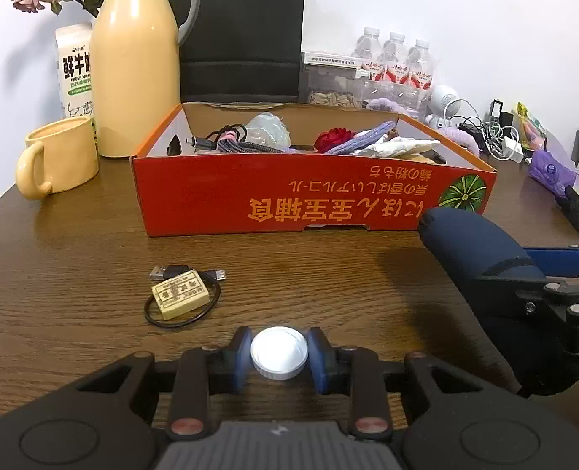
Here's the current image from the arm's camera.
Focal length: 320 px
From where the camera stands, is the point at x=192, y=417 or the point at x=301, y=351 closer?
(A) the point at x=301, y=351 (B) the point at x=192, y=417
(B) the point at x=192, y=417
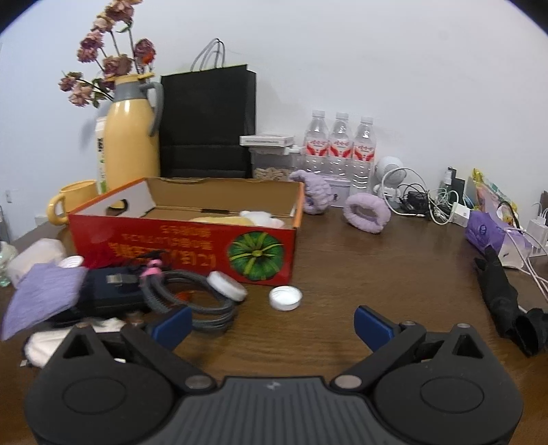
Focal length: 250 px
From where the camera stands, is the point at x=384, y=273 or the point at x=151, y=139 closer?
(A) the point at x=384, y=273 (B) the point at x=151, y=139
(A) the point at x=384, y=273
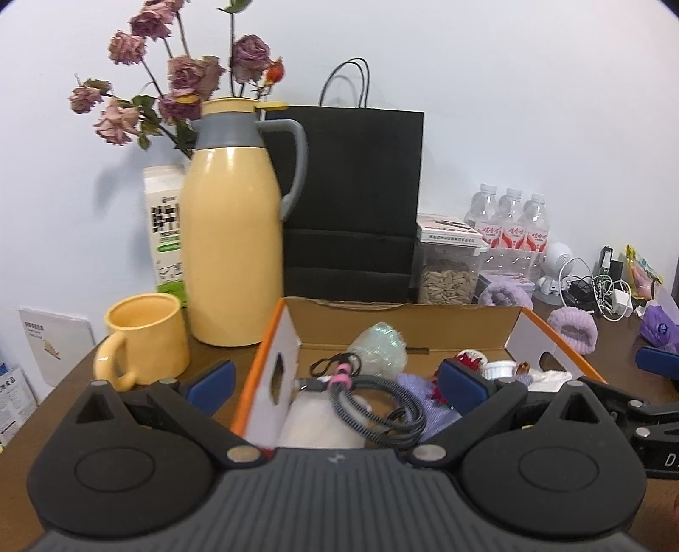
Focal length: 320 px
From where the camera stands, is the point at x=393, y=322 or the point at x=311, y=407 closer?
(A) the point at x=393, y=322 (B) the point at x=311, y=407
(B) the point at x=311, y=407
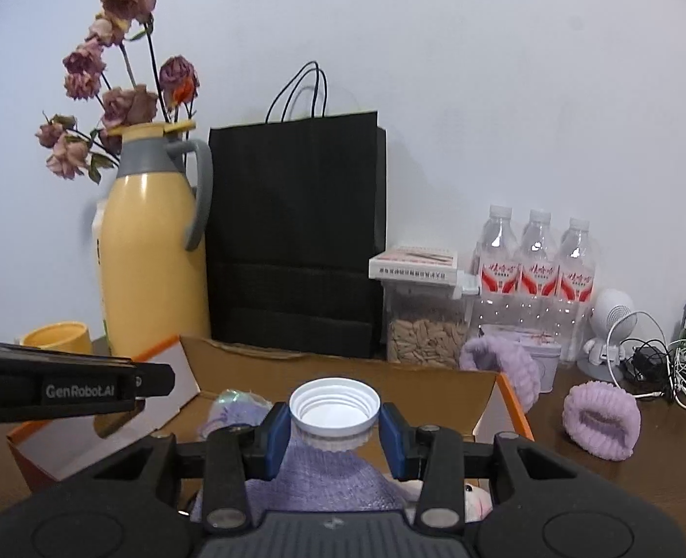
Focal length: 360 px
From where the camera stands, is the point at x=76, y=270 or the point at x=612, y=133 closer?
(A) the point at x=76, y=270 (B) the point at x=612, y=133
(B) the point at x=612, y=133
